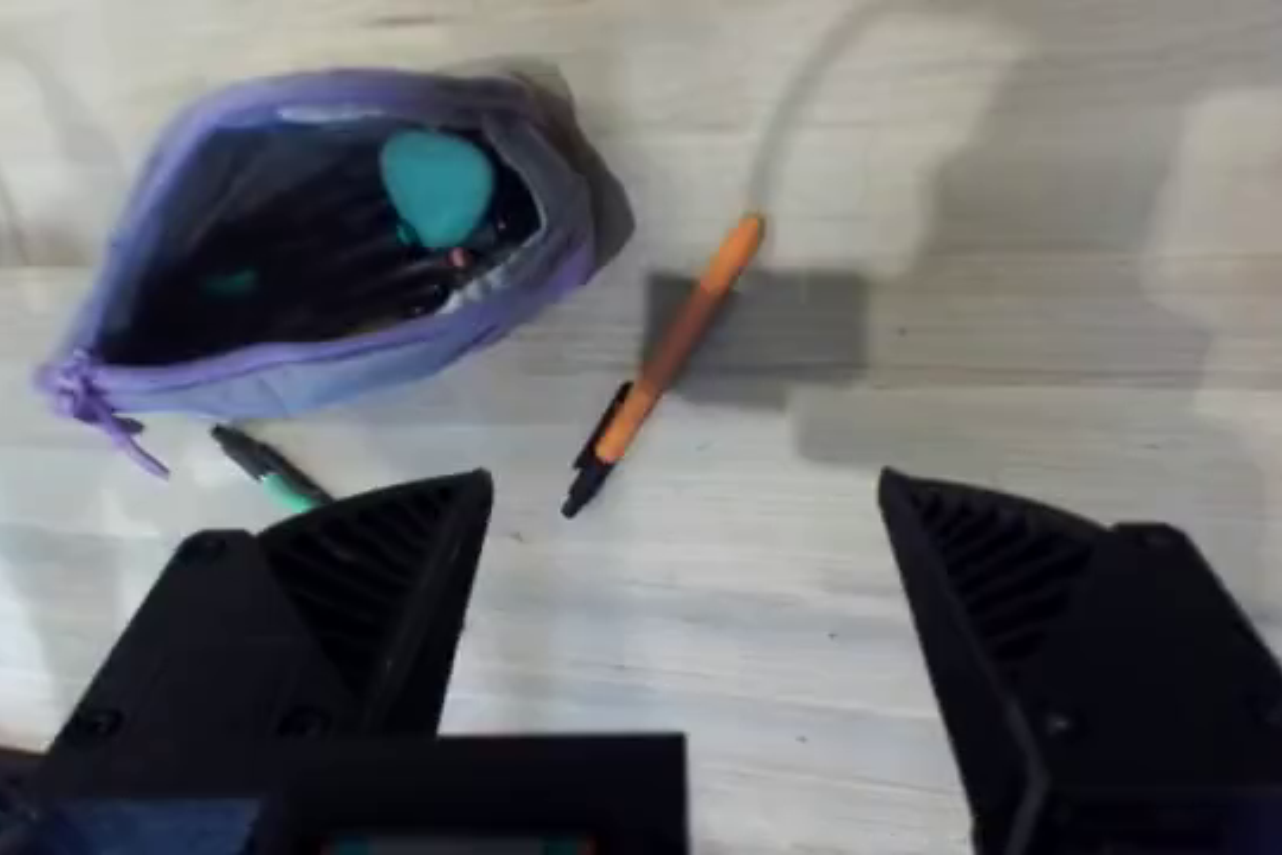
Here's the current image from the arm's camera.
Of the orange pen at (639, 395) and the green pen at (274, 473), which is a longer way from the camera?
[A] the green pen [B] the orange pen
A
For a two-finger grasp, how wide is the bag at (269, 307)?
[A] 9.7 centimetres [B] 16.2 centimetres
A
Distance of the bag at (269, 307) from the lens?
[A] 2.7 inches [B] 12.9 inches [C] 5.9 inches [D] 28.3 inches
B
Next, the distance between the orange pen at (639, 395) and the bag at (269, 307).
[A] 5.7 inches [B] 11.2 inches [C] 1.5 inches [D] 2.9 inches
A
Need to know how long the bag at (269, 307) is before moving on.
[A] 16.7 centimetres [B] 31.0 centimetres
A
